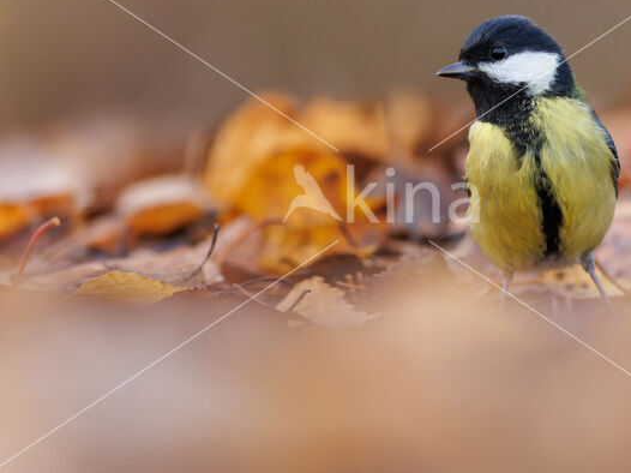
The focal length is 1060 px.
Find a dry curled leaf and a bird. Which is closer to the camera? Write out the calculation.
Dry curled leaf: pixel (127, 288), depth ≈ 26.1 cm
Bird: pixel (533, 151), depth ≈ 29.9 cm
Compare the depths: 26.1 < 29.9
Answer: dry curled leaf
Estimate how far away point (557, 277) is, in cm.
32.8
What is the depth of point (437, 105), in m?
0.43
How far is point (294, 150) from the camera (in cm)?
36.1
